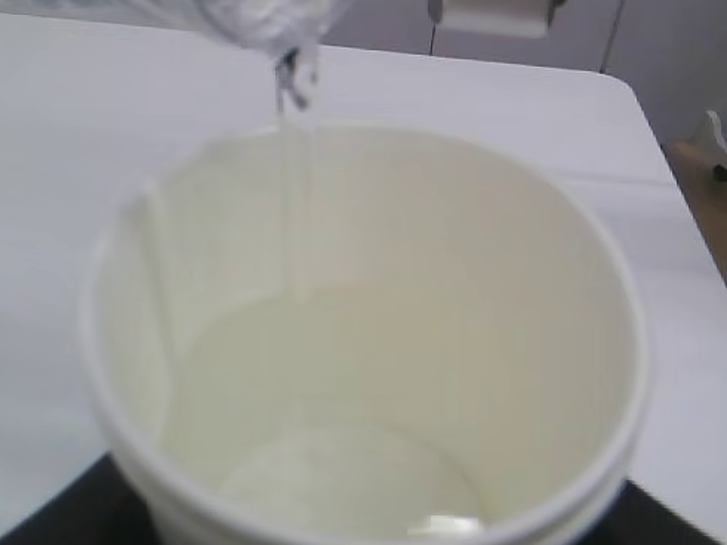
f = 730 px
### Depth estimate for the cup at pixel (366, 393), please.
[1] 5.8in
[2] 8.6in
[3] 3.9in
1

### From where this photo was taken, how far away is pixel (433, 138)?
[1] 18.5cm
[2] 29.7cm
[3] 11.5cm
3

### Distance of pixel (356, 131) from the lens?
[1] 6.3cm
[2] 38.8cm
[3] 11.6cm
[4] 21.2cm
3

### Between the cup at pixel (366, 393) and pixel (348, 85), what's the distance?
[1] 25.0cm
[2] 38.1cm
2

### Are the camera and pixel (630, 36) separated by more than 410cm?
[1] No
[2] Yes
1

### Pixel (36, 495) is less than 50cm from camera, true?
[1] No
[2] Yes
2

